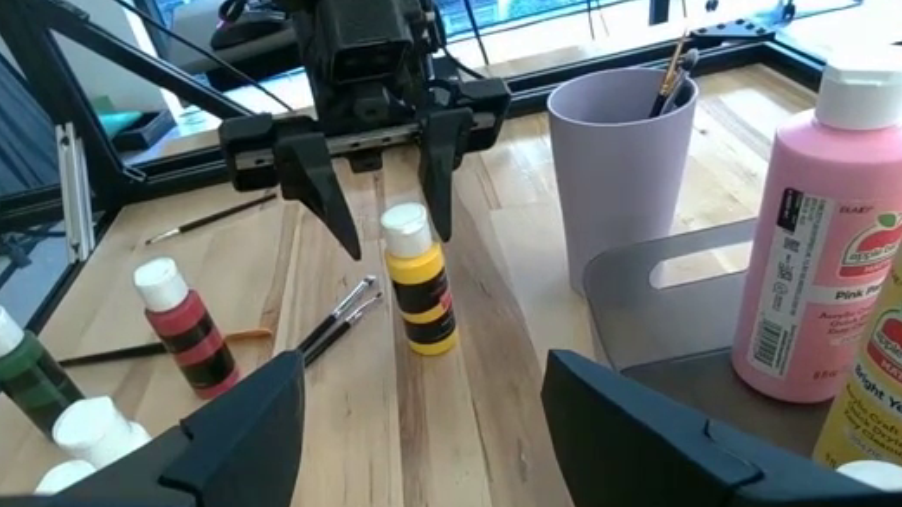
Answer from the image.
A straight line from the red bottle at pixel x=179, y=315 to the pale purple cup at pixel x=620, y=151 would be 26.2 cm long.
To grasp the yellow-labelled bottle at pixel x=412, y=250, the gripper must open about 3.2 cm.
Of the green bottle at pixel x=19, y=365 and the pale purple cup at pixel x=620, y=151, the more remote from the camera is the green bottle.
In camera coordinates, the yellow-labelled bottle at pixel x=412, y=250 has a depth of 31.5 cm.
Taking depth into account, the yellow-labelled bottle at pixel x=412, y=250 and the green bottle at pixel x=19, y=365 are 24.7 cm apart.
